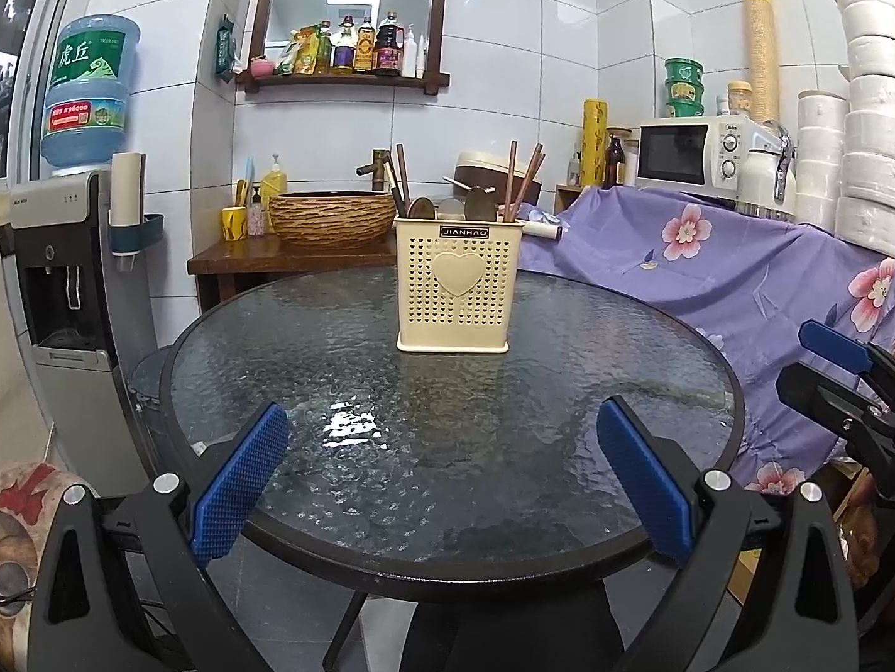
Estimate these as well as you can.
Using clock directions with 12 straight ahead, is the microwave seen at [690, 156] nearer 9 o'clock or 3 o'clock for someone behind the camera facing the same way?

3 o'clock

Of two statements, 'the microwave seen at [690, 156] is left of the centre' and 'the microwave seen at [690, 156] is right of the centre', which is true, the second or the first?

The second

